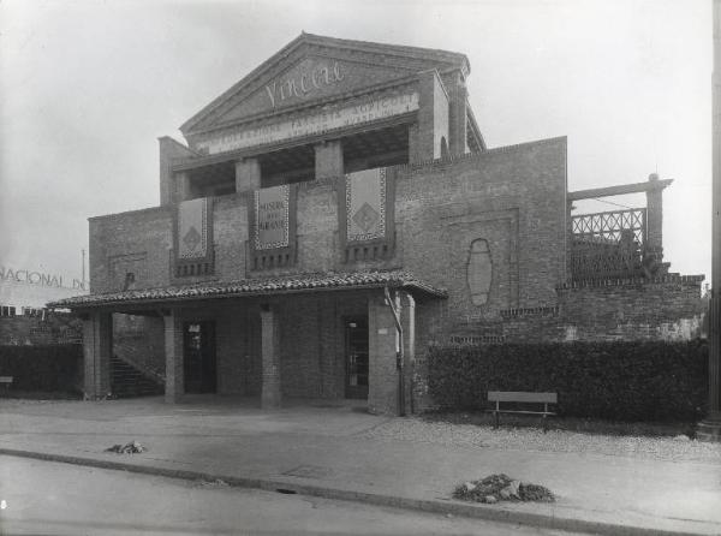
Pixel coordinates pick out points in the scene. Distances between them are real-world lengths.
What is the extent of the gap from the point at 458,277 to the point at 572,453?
7.85m

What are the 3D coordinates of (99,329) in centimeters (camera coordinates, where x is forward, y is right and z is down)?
(1739, -842, 199)

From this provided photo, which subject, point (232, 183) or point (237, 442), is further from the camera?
point (232, 183)

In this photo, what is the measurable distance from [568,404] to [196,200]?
582 inches

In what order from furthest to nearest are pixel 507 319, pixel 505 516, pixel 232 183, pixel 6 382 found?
pixel 232 183 > pixel 6 382 > pixel 507 319 > pixel 505 516

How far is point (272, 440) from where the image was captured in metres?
9.46

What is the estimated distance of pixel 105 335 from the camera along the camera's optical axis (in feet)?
57.5

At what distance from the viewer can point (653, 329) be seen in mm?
11672

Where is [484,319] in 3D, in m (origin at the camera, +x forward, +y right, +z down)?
(15.09, 3.48, 1.43)

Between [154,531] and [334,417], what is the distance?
7.52m

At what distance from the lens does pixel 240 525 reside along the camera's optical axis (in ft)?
17.3

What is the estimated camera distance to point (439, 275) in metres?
15.9

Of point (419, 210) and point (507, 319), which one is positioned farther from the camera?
point (419, 210)

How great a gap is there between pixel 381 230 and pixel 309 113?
23.0 feet

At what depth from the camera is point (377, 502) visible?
6.02m

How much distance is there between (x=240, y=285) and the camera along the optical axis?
49.0 feet

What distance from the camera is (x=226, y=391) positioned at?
739 inches

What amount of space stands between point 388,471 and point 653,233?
10.7 meters

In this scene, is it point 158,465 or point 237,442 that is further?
point 237,442

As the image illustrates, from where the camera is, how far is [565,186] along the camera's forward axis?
14.5 meters

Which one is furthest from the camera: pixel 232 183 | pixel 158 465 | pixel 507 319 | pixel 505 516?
pixel 232 183

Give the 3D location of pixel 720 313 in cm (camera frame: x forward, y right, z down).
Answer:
(908, 605, 76)

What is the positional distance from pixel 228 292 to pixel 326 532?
32.7 ft
